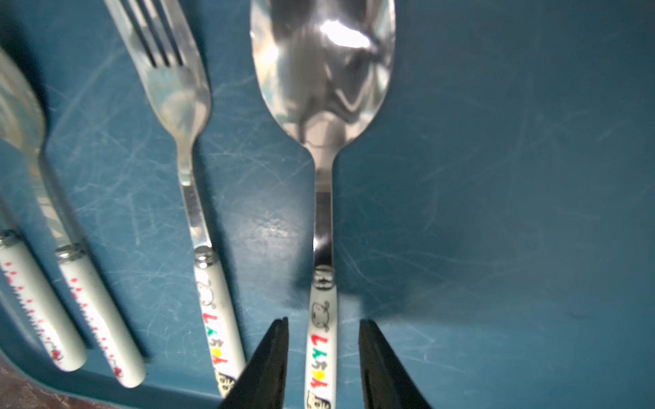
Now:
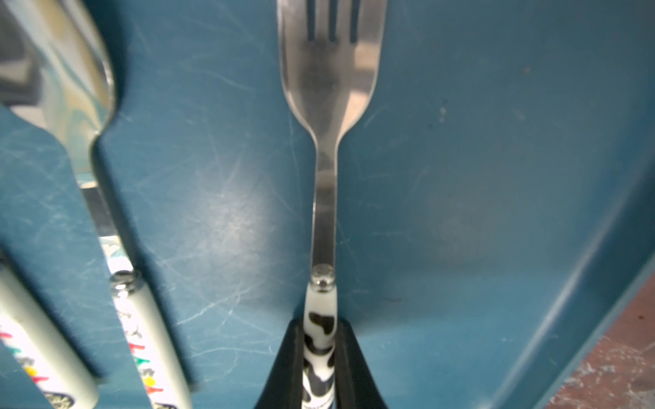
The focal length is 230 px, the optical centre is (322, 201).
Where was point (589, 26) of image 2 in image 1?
out of view
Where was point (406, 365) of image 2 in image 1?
[569, 392]
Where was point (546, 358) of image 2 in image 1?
out of view
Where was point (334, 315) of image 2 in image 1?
moved
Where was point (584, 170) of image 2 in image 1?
out of view
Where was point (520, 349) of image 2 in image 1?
out of view
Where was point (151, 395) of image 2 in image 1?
[313, 388]
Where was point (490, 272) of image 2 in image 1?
out of view
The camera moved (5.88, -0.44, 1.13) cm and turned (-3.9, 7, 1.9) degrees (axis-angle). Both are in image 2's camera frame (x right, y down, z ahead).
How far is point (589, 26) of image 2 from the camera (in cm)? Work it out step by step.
Same point in image 1: out of view, so can't triangulate
Depth ≈ 5.4 cm
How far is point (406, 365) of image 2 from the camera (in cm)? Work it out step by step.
Same point in image 1: (569, 392)
Lens distortion: small, but non-square pixels can throw off triangulation
Depth ≈ 10.7 cm
